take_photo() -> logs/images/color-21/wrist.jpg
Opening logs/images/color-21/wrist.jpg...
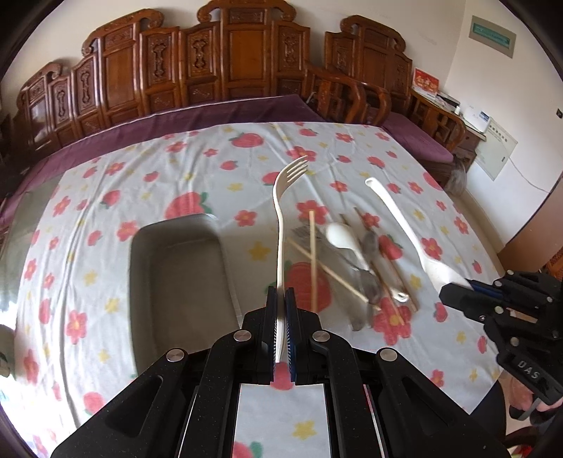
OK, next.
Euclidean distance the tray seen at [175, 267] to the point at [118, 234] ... 142 mm.
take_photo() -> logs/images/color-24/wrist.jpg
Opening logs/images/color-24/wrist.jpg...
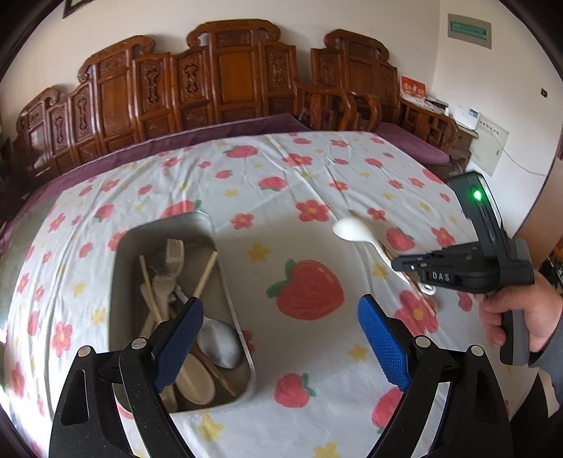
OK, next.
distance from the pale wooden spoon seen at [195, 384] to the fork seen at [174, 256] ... 153 mm.
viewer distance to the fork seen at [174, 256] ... 243 mm.
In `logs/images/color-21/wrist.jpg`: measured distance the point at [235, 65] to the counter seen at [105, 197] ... 973 mm.
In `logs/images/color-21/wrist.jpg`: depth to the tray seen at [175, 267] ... 274 mm.
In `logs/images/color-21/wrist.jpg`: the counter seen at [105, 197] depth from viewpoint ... 343 mm.
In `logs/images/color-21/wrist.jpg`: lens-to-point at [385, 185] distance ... 434 mm.
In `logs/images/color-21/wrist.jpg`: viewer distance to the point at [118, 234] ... 296 mm.
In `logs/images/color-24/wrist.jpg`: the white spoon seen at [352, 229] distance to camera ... 277 mm.
